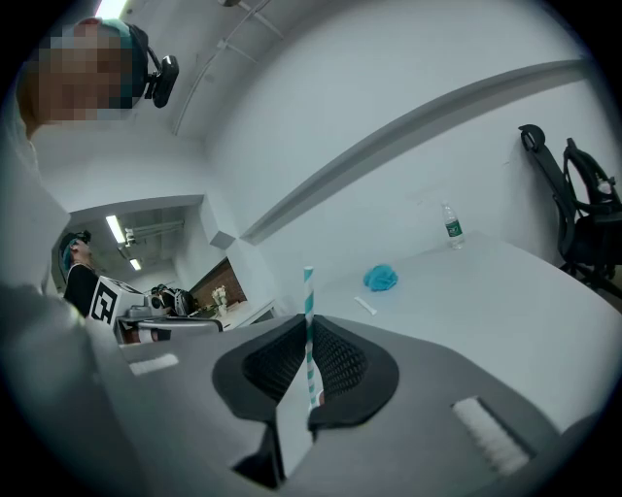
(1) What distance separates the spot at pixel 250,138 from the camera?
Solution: The depth is 112 cm.
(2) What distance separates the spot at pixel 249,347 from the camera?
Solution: The depth is 6 cm.
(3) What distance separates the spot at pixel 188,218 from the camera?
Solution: The depth is 249 cm.
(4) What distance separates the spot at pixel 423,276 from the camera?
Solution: The depth is 51 cm.
